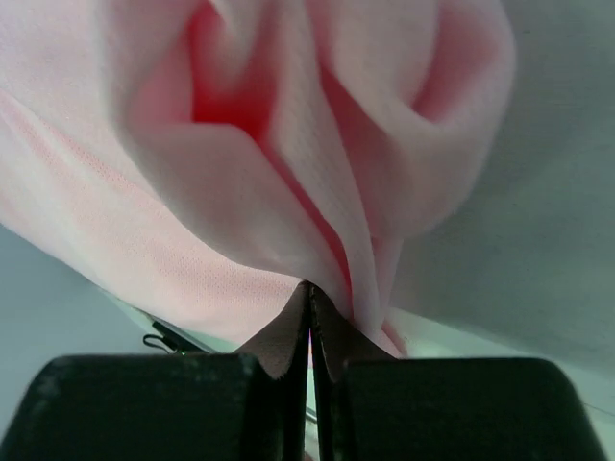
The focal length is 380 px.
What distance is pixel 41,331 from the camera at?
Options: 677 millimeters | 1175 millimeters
677 millimeters
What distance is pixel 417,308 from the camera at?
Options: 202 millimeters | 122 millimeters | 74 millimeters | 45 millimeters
122 millimeters
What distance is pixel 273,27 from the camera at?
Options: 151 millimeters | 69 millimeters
69 millimeters
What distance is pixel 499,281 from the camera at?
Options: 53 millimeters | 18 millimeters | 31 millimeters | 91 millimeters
91 millimeters
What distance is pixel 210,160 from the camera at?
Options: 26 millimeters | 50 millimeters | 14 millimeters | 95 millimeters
95 millimeters
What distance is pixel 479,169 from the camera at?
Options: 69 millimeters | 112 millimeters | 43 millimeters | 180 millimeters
69 millimeters
